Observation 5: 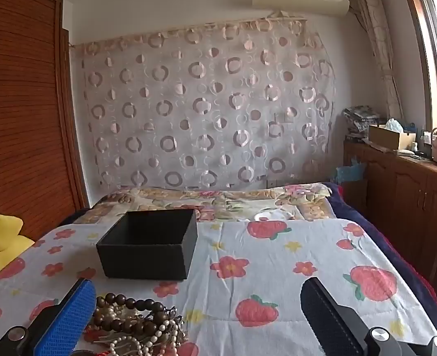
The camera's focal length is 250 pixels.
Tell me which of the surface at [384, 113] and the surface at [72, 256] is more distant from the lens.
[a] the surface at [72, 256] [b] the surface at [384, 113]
[b] the surface at [384, 113]
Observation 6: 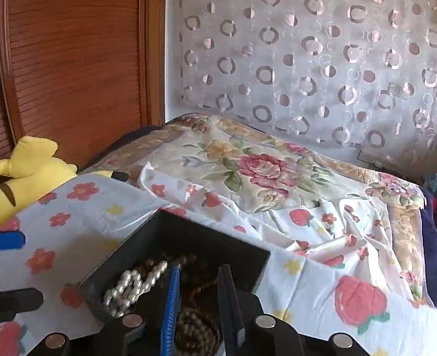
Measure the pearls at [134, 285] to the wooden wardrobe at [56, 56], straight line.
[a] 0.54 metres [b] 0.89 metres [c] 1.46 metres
[b] 0.89 metres
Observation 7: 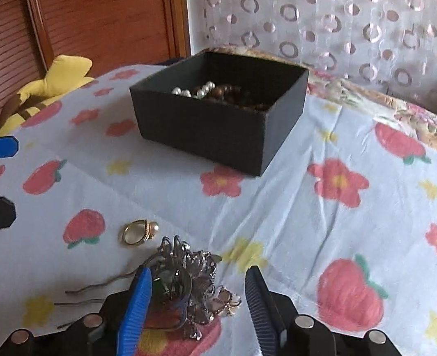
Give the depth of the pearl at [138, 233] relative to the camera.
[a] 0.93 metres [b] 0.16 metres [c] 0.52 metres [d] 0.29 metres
[b] 0.16 metres
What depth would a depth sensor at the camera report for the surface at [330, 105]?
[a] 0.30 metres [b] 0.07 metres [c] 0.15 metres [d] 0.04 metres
[a] 0.30 metres
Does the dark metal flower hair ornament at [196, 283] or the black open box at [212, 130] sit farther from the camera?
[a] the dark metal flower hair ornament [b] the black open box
[b] the black open box
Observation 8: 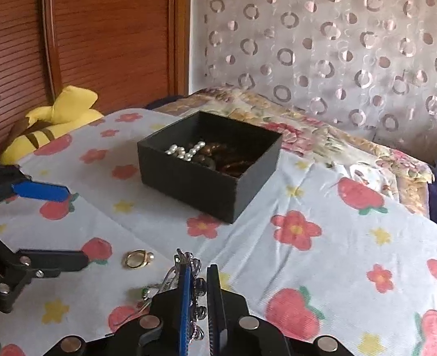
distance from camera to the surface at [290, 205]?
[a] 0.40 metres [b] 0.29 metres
[b] 0.29 metres
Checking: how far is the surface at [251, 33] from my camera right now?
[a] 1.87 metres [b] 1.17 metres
[a] 1.87 metres
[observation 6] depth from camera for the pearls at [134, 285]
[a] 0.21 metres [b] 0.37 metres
[a] 0.21 metres
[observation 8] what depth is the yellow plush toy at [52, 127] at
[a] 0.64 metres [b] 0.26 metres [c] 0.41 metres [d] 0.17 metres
[a] 0.64 metres
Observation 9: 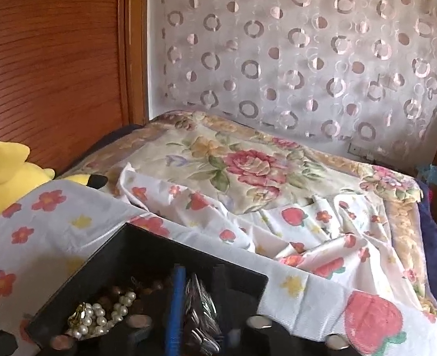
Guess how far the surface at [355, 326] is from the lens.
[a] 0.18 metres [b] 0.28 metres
[a] 0.18 metres
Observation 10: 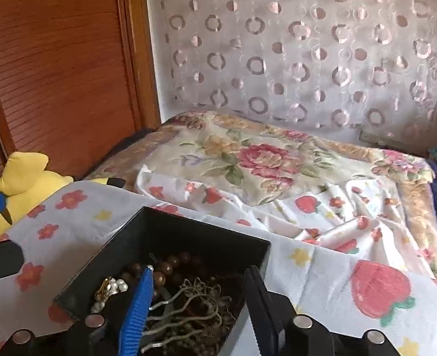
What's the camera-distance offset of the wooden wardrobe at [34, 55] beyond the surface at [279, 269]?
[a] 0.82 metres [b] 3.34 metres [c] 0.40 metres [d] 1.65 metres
[c] 0.40 metres
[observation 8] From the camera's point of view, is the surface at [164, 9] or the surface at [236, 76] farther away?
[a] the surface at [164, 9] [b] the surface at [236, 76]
[b] the surface at [236, 76]
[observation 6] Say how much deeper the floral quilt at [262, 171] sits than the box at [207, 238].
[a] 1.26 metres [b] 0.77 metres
[b] 0.77 metres
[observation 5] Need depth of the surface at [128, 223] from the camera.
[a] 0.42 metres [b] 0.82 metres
[a] 0.42 metres
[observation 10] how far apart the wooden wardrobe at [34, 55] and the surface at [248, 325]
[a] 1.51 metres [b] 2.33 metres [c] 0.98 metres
[c] 0.98 metres
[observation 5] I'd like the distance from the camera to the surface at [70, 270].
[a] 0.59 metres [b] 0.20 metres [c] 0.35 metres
[c] 0.35 metres
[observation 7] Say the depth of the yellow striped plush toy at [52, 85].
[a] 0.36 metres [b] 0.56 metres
[b] 0.56 metres
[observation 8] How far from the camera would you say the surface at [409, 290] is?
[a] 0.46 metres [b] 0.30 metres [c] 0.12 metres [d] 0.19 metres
[d] 0.19 metres
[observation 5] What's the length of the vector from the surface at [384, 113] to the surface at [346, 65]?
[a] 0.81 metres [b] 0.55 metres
[b] 0.55 metres
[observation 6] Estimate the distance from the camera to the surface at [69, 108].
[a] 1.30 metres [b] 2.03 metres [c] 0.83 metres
[c] 0.83 metres
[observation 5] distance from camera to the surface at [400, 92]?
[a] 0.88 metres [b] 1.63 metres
[b] 1.63 metres
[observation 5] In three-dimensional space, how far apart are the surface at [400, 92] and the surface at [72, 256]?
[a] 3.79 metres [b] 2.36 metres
[b] 2.36 metres
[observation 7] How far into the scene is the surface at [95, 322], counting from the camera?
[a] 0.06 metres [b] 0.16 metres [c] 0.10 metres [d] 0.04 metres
[a] 0.06 metres
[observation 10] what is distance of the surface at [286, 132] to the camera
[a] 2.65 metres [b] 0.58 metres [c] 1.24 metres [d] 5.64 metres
[c] 1.24 metres
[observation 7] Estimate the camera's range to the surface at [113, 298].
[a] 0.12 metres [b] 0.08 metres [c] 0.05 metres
[b] 0.08 metres
